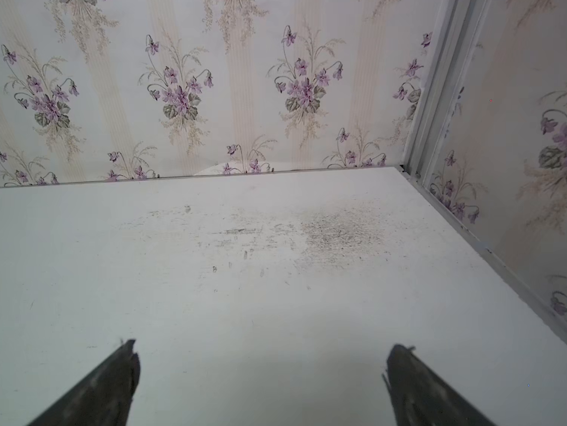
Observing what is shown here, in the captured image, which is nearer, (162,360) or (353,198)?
(162,360)

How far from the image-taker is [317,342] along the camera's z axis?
217 millimetres

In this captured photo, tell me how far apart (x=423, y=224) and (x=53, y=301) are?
0.44m

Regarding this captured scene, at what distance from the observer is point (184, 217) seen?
1.151 feet

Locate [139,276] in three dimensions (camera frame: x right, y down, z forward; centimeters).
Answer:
(-16.0, 6.6, 26.2)

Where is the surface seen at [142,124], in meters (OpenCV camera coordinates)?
(-0.256, -0.151, 0.429)

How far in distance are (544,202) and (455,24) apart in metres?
0.28

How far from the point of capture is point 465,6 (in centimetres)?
40.5

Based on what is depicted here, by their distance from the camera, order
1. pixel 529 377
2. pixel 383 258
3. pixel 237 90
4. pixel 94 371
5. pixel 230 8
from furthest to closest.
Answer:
1. pixel 237 90
2. pixel 230 8
3. pixel 383 258
4. pixel 529 377
5. pixel 94 371

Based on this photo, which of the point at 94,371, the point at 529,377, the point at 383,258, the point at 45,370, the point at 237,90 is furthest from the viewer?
the point at 237,90

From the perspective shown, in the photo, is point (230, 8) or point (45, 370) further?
point (230, 8)

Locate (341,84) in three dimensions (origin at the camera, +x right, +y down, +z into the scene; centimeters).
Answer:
(9.8, -20.7, 45.4)

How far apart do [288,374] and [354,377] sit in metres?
0.05

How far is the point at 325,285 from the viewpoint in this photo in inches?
10.48

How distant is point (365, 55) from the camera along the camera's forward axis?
437 mm

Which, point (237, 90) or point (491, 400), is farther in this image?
point (237, 90)

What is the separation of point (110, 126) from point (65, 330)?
1.133ft

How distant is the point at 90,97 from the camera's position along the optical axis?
397 mm

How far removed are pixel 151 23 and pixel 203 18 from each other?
80mm

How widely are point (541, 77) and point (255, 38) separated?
35.9 cm

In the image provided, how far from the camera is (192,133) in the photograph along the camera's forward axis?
0.45 metres

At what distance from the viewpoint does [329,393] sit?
188 millimetres

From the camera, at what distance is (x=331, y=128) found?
0.49 metres
